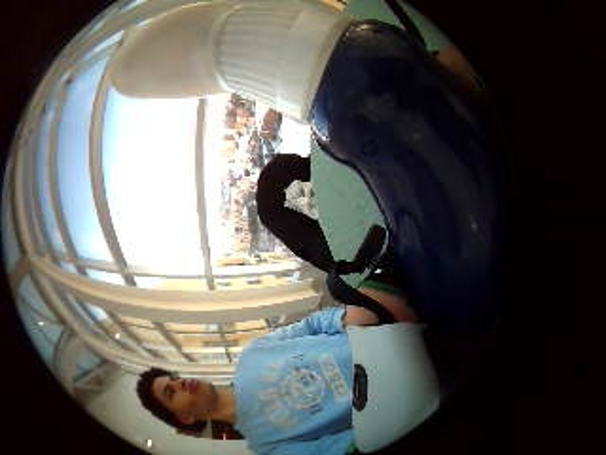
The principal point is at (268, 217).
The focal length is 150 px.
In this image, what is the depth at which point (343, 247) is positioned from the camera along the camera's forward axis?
0.32 metres

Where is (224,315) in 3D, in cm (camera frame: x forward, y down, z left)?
(120.4, 94.4, 42.4)

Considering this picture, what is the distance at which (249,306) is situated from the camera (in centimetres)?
127.5

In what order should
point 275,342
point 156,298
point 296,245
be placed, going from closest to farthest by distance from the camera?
point 275,342 < point 296,245 < point 156,298

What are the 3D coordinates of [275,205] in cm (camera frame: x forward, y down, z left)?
(74.1, -6.0, -3.5)

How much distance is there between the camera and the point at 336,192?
1.129 feet

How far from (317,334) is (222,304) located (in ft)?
3.88

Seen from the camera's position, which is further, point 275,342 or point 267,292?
point 267,292

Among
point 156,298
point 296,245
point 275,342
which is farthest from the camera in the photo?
point 156,298

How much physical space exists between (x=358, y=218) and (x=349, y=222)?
1.16 inches

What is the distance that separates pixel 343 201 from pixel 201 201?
1.18 meters

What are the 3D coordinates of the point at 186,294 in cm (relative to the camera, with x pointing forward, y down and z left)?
(128.9, 81.0, 85.7)

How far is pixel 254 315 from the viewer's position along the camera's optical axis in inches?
50.25

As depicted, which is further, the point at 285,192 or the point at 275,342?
the point at 285,192

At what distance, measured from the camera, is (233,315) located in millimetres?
1226

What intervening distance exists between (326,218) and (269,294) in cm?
136.3

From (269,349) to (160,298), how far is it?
4.948ft

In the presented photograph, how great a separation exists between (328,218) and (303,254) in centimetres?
35.1

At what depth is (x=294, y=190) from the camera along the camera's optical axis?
0.70m

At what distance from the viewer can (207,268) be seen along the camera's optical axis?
1532mm

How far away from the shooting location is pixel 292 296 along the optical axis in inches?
56.95

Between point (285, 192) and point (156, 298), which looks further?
point (156, 298)

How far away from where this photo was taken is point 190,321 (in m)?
1.12
